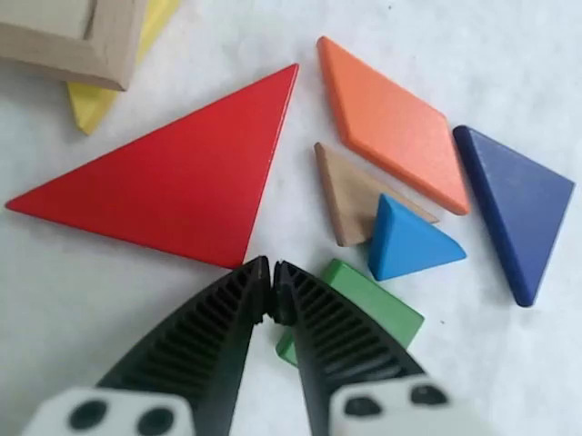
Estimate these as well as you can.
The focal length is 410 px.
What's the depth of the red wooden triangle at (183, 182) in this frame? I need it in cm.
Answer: 11.7 centimeters
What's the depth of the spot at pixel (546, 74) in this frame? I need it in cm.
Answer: 14.7 centimeters
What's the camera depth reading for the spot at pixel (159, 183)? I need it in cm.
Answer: 11.5 centimeters
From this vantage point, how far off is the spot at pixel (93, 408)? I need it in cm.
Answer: 6.7 centimeters
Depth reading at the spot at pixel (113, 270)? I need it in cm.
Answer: 12.3 centimeters
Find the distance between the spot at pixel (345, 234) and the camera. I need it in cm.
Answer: 12.8 centimeters
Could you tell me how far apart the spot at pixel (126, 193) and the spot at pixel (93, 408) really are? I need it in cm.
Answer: 6.2 centimeters
